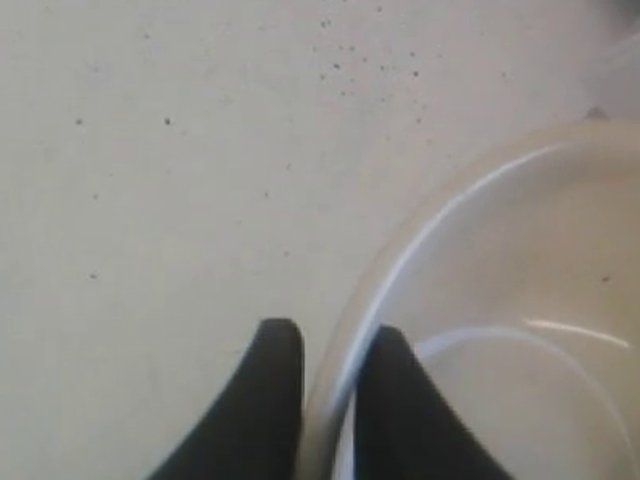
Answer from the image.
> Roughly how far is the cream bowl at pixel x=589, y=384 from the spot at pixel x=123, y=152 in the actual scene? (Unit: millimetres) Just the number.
115
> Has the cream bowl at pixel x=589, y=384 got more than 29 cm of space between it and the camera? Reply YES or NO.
NO
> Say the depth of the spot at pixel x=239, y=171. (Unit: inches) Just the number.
7.6
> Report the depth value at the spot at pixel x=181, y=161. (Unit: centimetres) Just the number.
18.9
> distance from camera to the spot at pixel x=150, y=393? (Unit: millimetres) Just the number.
176
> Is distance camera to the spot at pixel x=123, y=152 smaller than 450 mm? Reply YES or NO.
YES
